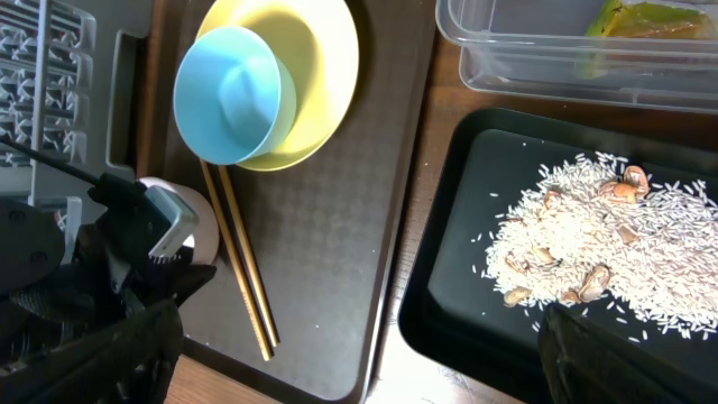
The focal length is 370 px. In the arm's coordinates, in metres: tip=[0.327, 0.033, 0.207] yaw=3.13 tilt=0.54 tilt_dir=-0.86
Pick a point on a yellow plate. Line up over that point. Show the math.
Yellow plate: at (305, 28)
Going straight down, the gripper lands at: (455, 237)
Gap right in the image: about -0.134 m
Gap up in the image: about 0.185 m
Image right, in the arm's axes = (cos(yaw), sin(yaw)) = (cos(3.13), sin(3.13)) = (-1.000, 0.012)
Image up, in the arm's axes = (-sin(yaw), cos(yaw)) = (-0.012, -1.000)
Move = gap right * image right + gap up * image up = -0.134 * (-1.000, 0.012) + 0.185 * (-0.012, -1.000) = (0.132, -0.187) m
Goal = tip + move = (0.327, 0.033) + (0.132, -0.187) = (0.459, -0.154) m
Length of the move = sqrt(0.132^2 + (-0.187)^2) = 0.229 m
Lined up before moving (within 0.02 m)? 0.229 >= 0.02, so no
